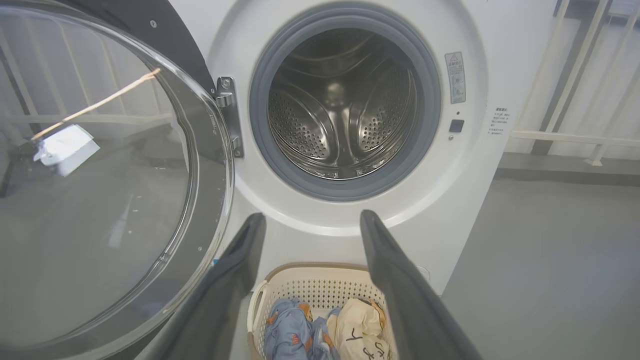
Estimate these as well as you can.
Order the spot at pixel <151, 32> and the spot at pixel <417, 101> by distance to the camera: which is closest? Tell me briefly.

Should be the spot at pixel <151, 32>.

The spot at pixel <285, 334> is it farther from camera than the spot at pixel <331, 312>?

No.

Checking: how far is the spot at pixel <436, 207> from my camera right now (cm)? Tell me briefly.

About 49.4 centimetres from the camera.

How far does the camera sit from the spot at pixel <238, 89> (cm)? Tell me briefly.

The spot at pixel <238, 89> sits about 40.0 centimetres away.

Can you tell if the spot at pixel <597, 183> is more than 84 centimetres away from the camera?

Yes.

